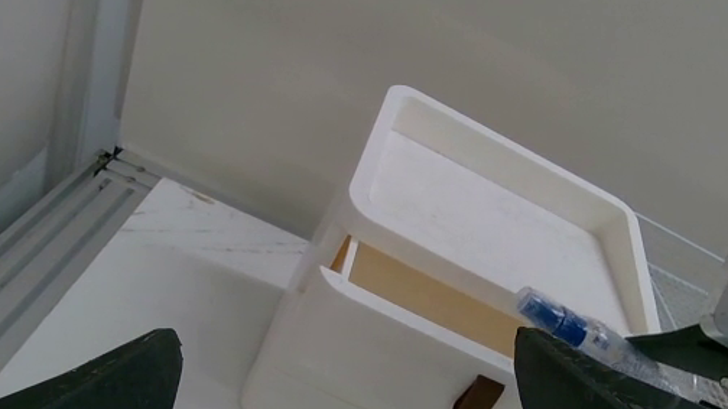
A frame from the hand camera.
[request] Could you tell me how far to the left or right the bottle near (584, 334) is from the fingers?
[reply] Right by 4.9 in
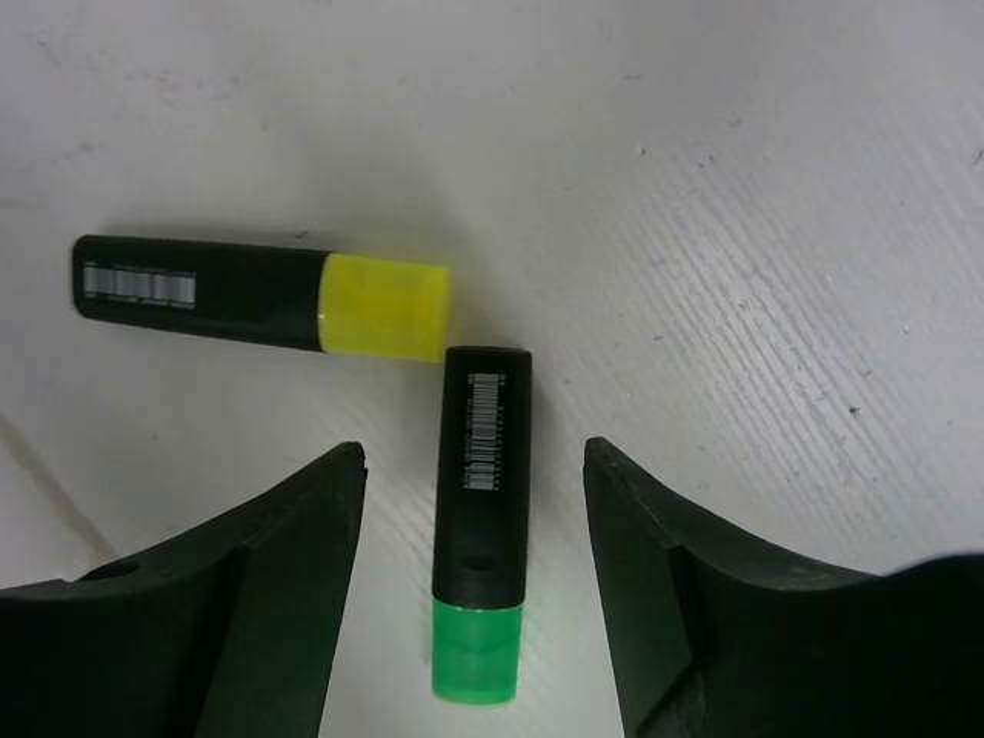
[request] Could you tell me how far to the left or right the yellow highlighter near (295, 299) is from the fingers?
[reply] Left by 1.8 in
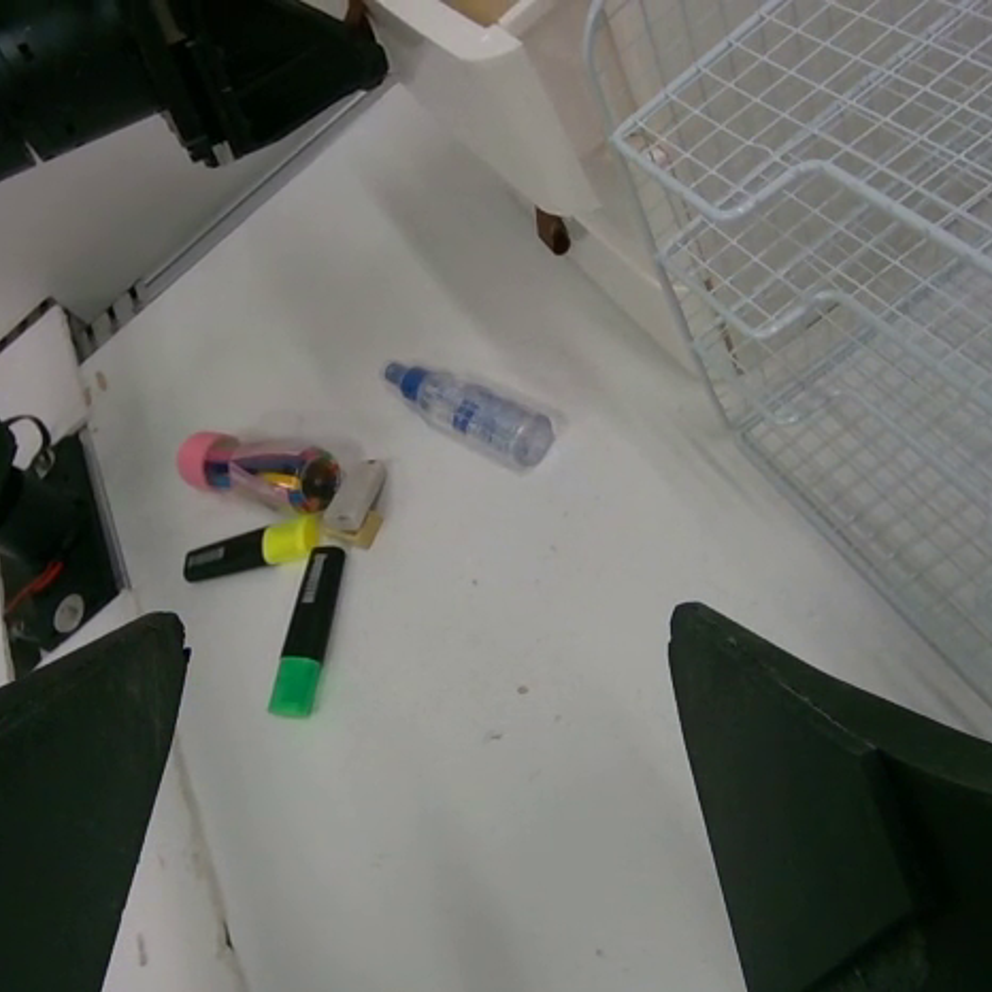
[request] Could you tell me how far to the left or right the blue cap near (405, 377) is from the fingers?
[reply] Left by 1.0 in
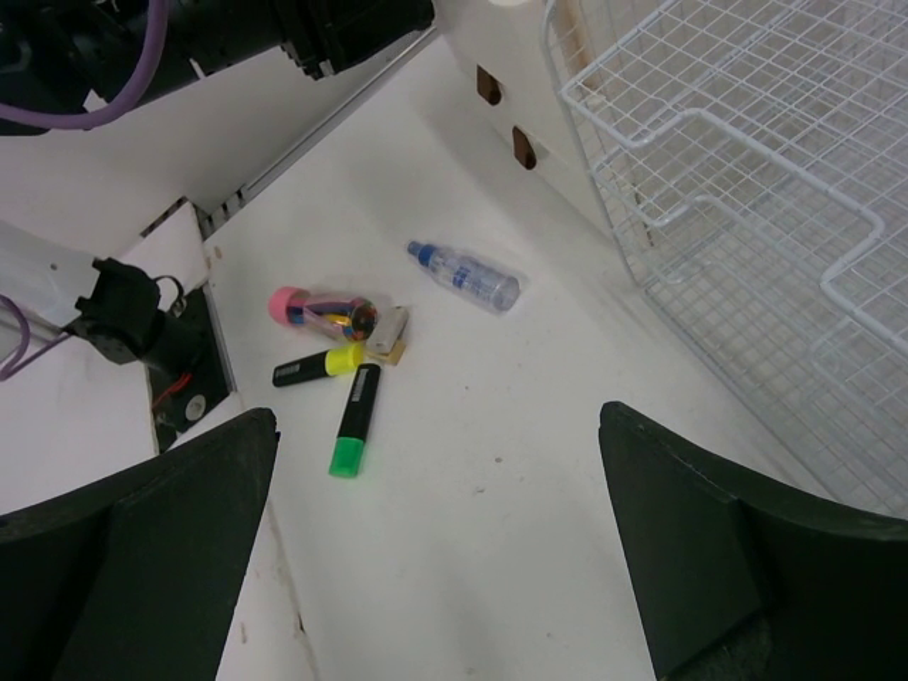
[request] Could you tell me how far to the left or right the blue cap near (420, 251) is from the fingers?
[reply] Left by 1.1 in
